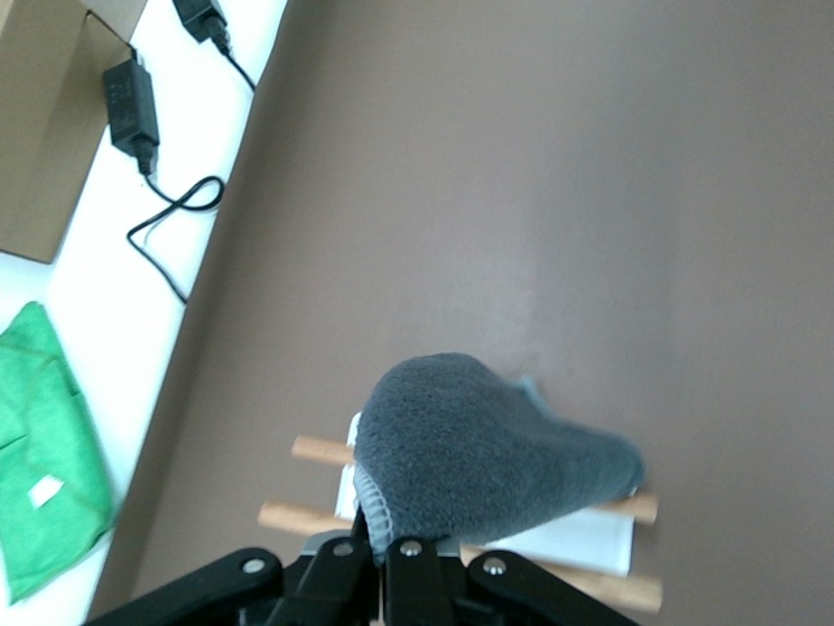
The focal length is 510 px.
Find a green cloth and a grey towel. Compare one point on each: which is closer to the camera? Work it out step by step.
Green cloth: at (47, 436), depth ~ 52.3 cm
Grey towel: at (467, 457), depth ~ 15.2 cm
Compare the depths: 15.2 < 52.3
Answer: grey towel
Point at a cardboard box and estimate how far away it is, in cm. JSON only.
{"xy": [59, 46], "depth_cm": 54.7}
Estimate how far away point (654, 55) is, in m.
0.450
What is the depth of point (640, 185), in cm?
42.9
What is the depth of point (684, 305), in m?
0.400
